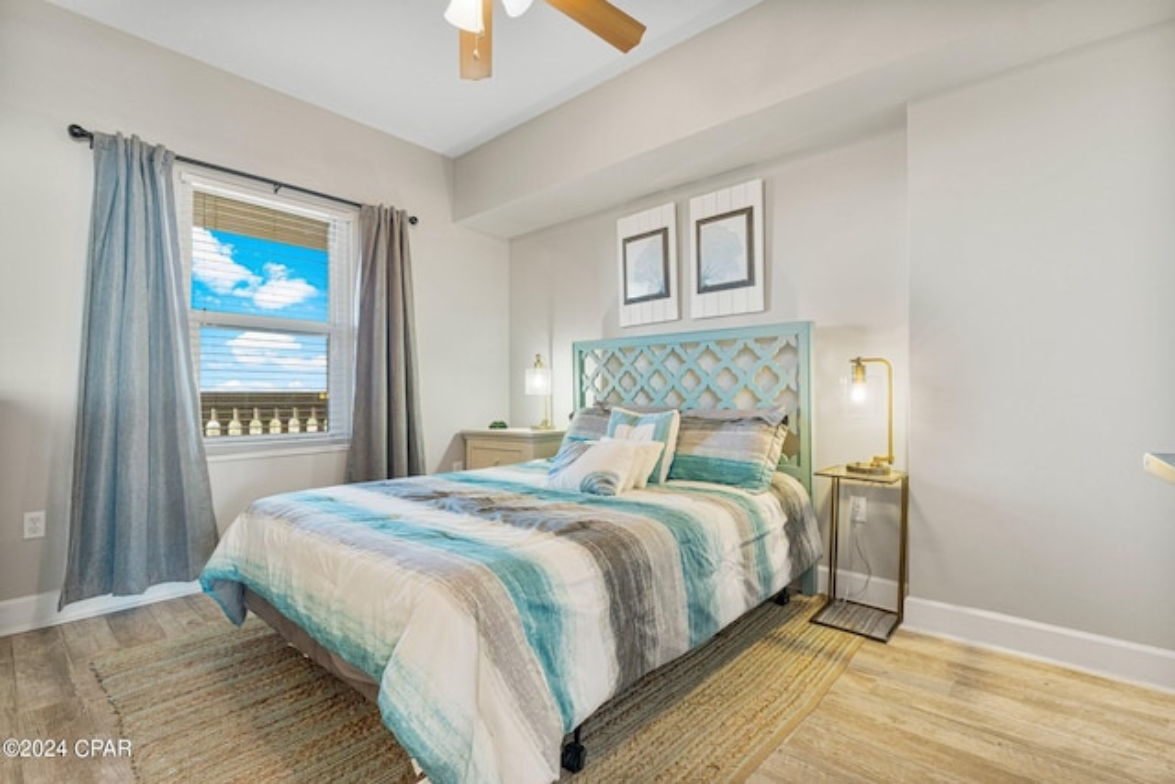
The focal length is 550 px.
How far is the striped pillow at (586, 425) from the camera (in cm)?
319.1
